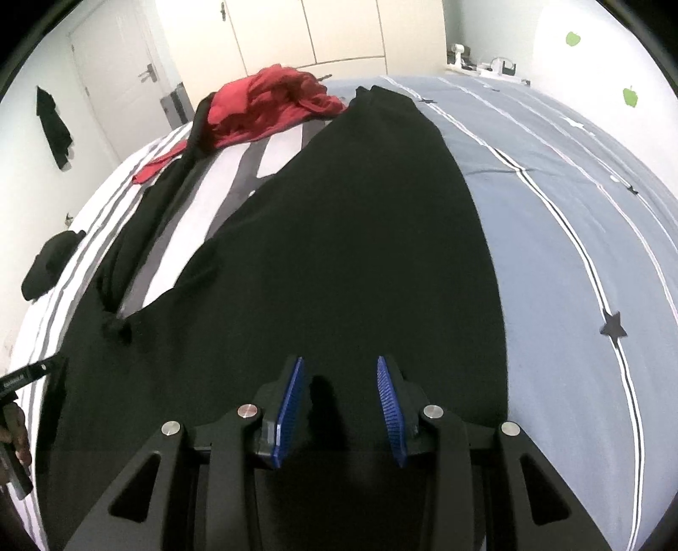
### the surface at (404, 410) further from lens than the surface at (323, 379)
No

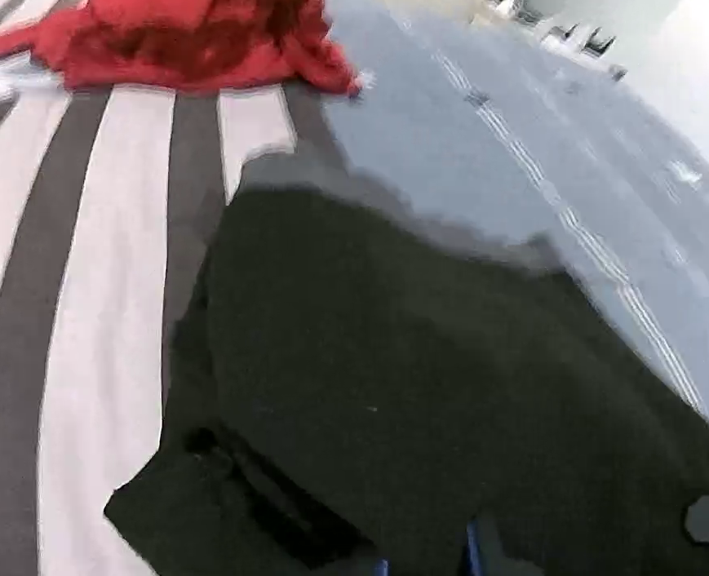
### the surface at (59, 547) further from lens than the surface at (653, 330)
No

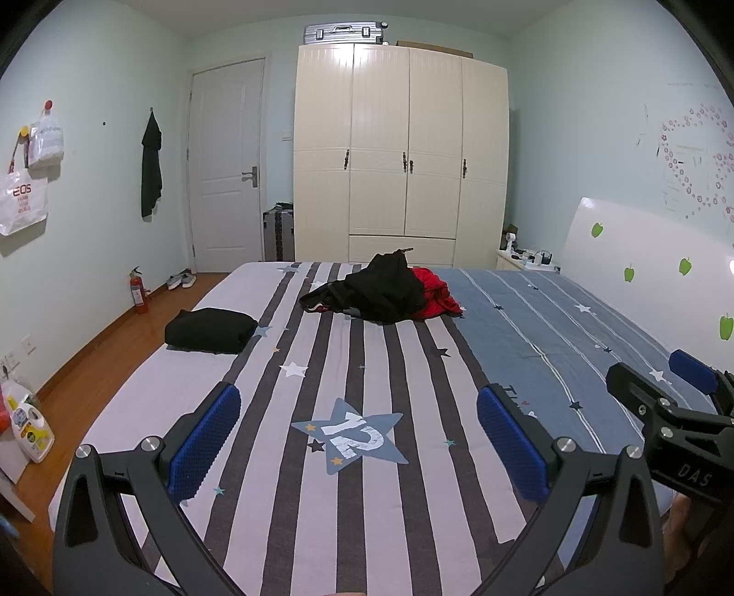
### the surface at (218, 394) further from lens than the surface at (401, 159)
No

